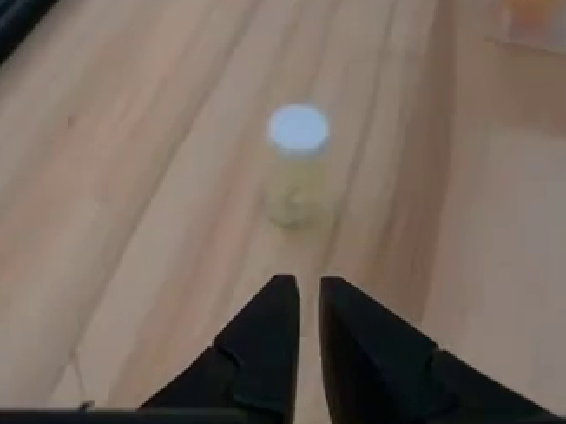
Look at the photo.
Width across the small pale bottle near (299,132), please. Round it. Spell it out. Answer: Two centimetres.
